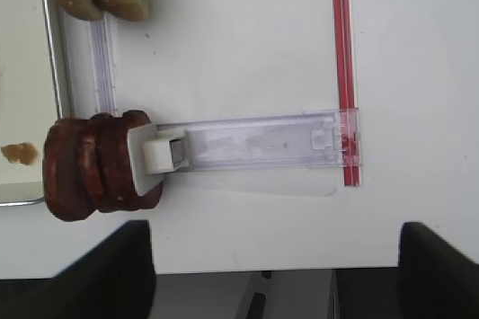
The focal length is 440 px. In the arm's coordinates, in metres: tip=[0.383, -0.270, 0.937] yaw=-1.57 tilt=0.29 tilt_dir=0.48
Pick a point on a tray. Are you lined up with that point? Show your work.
Tray: pixel (31, 98)
Spot straight below the gripper: (311, 153)
Offset right in the image ≈ -0.193 m
Offset up in the image ≈ 0.034 m
Image right, in the arm's axes = (cos(yaw), sin(yaw)) = (cos(-1.57), sin(-1.57)) = (0.001, -1.000)
Image up, in the arm's axes = (-sin(yaw), cos(yaw)) = (1.000, 0.001)
Move = offset right × image right + offset up × image up = -0.193 × (0.001, -1.000) + 0.034 × (1.000, 0.001) = (0.034, 0.193) m
Target = tip + move = (0.383, -0.270) + (0.034, 0.193) = (0.417, -0.077) m
Length of the move = √(0.034² + 0.193²) = 0.196 m
Lined up (within 0.02 m)? 0.196 ≥ 0.02, so no
